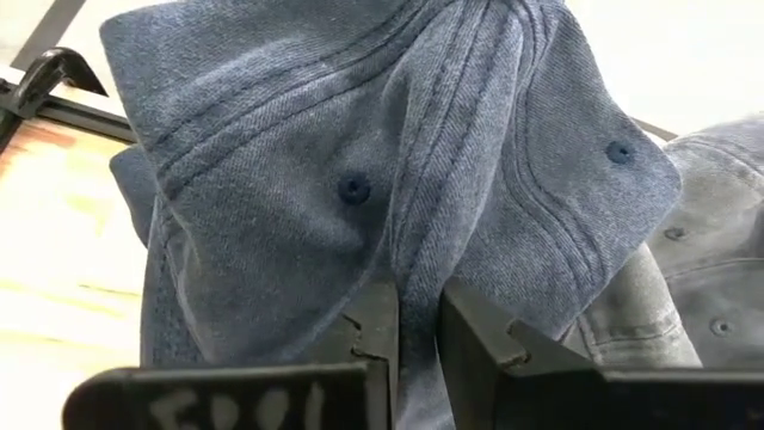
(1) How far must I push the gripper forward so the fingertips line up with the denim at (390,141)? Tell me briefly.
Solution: 0.5 in or so.
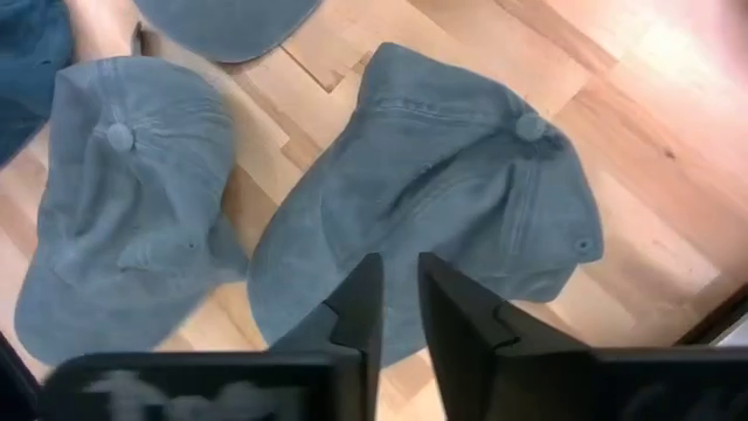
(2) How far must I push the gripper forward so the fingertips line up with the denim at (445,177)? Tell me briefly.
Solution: 6.3 in or so.
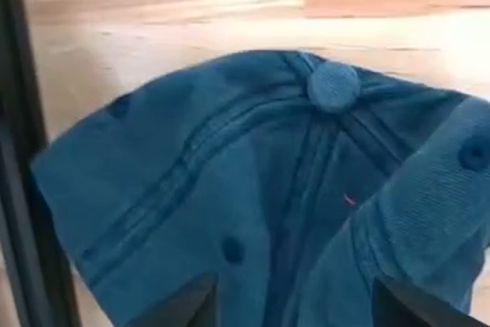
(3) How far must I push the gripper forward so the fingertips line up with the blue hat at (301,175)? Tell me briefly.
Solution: 2.7 in or so.
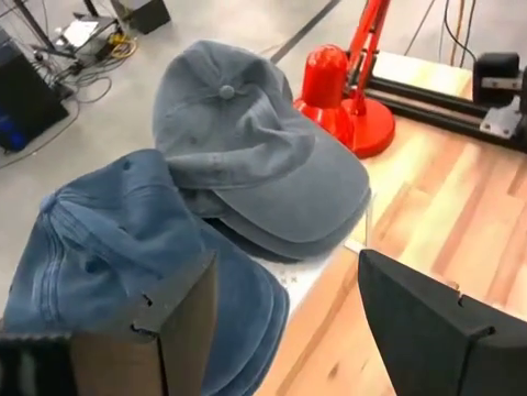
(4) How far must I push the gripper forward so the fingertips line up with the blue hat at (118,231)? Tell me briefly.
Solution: 6.4 in or so.
